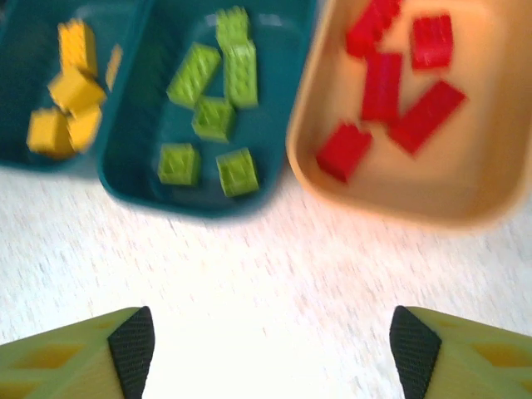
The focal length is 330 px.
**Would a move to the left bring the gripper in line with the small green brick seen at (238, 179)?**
yep

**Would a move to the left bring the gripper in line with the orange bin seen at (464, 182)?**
nope

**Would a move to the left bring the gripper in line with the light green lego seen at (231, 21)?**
yep

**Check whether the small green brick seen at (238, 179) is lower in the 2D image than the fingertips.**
nope

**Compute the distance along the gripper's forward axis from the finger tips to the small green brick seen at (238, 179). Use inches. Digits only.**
8.1

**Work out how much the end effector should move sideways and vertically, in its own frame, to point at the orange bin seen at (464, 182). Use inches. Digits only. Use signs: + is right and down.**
(6.4, 1.3)

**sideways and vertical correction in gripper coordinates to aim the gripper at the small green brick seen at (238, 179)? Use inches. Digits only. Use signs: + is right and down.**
(-1.1, 1.5)

